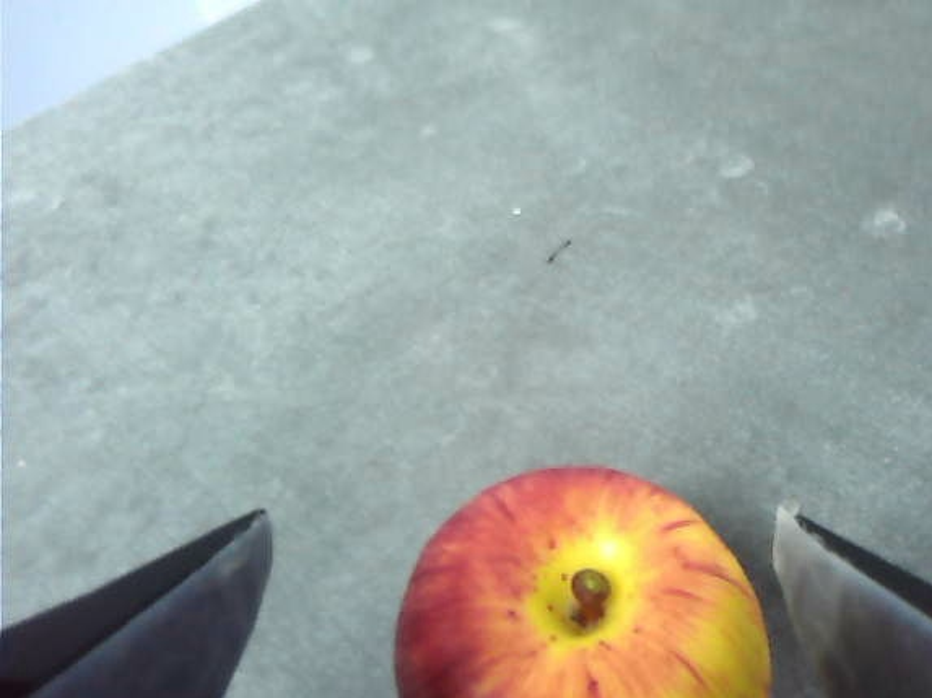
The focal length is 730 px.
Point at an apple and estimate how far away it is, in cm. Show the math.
Position in the image: (576, 597)
Endpoints: (397, 623), (763, 623)
Span in the image = 763 - 397 = 366 px
Real span ≈ 6.7 cm
Distance from the camera = focal length · real span / span in the image = 730 · 6.7 / 366 = 13.4 cm
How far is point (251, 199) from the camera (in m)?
0.34
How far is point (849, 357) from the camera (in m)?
0.23
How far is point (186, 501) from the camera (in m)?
0.23
